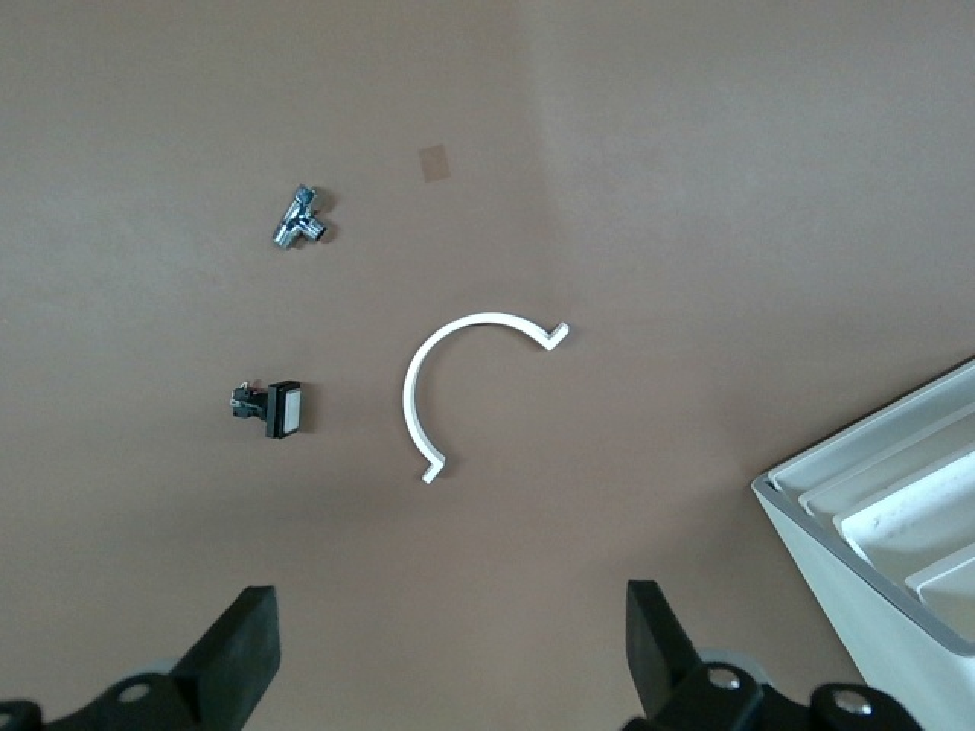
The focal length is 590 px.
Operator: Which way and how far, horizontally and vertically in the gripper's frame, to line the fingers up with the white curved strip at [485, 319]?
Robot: 0.1 in to the right; 3.0 in up
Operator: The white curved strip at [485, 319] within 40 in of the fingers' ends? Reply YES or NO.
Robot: YES
